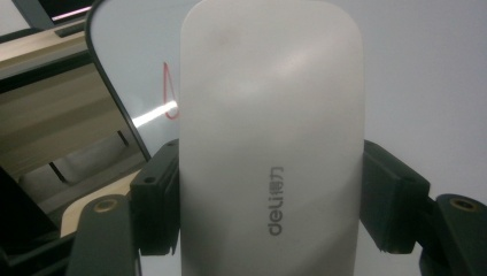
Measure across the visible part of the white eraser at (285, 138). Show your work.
Real span ≈ 6.0 cm
Opposite edges: (180, 138), (363, 138)
Apparent span = 363 − 180 = 183 px
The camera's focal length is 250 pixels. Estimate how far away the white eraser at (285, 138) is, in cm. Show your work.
Depth = focal length × real span / apparent span = 250 × 6.0 / 183 = 8.2 cm
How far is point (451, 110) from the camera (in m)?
0.21
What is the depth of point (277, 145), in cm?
7.9
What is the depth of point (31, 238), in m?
1.12
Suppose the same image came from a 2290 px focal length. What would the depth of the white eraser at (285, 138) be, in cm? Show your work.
Depth = focal length × real span / apparent span = 2290 × 6.0 / 183 = 75.1 cm
